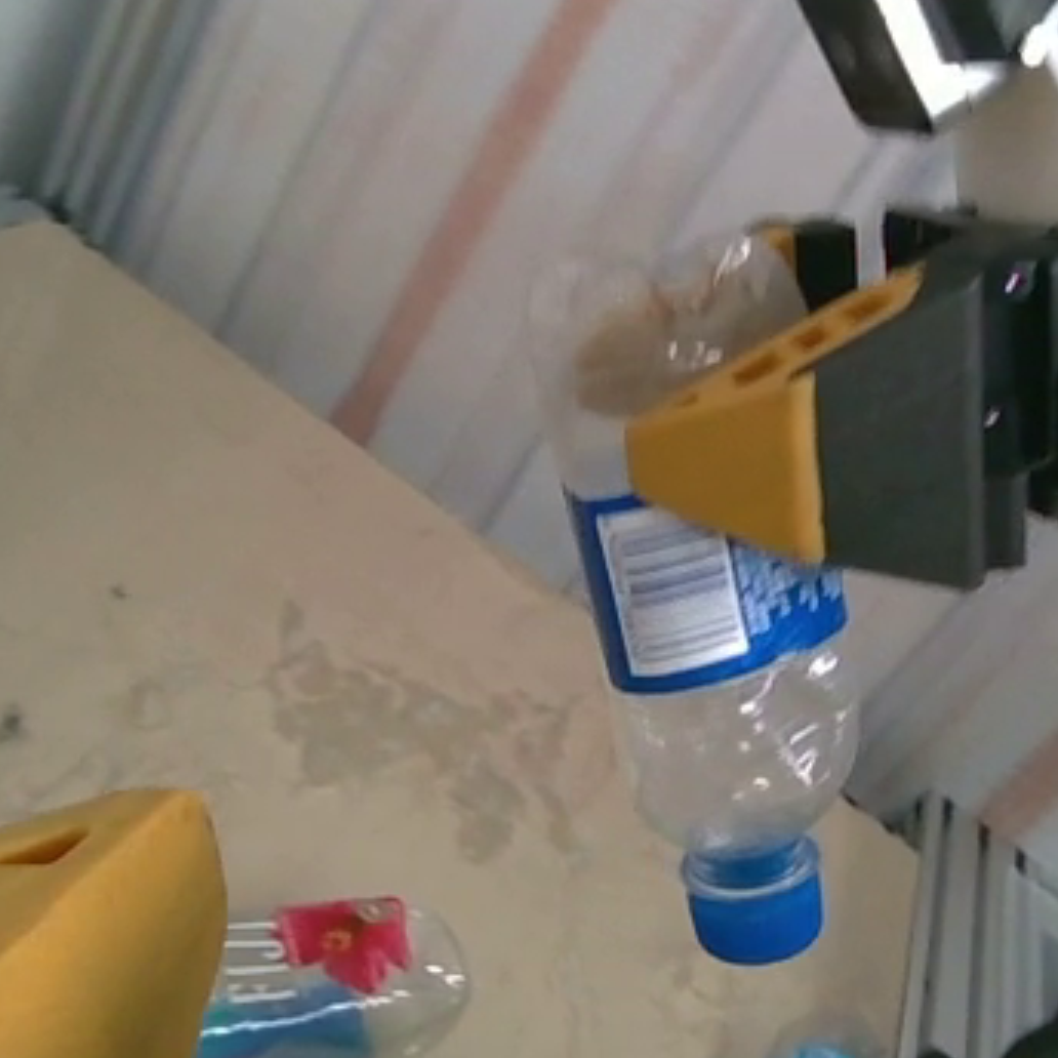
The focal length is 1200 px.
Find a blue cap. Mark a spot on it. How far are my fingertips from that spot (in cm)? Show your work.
Where the fingertips would meet: pixel (668, 826), depth ≈ 9.4 cm
Blue cap: pixel (755, 905), depth ≈ 26.2 cm
Forward = object depth − fingertip depth = 26.2 − 9.4 = 16.8 cm
Right of the fingertips ≈ 2.1 cm
Down from the fingertips ≈ 7.9 cm
Total distance = √(forward² + right² + down²) = √(16.8² + 2.1² + 7.9²) = 18.7 cm
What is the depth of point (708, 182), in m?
0.736
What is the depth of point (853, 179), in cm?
71.3
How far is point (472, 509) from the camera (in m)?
0.852
